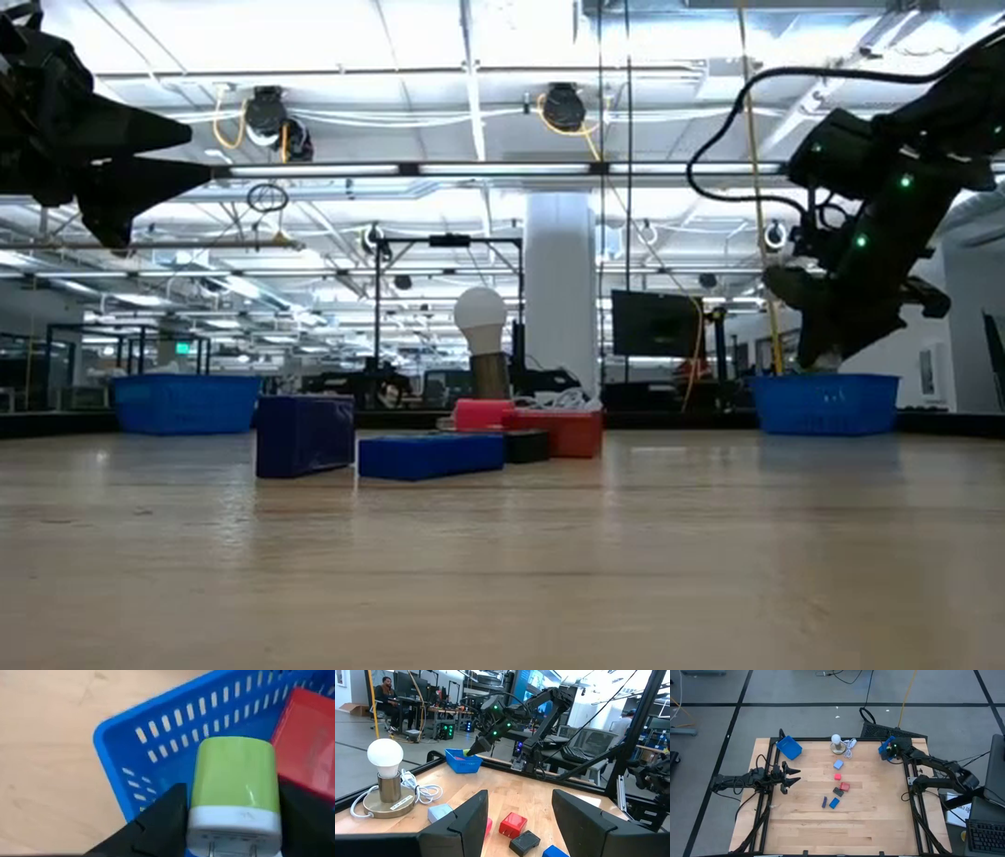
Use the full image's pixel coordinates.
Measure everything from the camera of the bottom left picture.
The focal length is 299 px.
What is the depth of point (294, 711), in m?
0.164
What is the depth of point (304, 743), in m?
0.157
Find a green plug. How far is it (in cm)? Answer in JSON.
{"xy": [236, 795], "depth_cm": 8.6}
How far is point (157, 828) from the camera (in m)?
0.069
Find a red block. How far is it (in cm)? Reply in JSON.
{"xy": [319, 757], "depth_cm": 15.4}
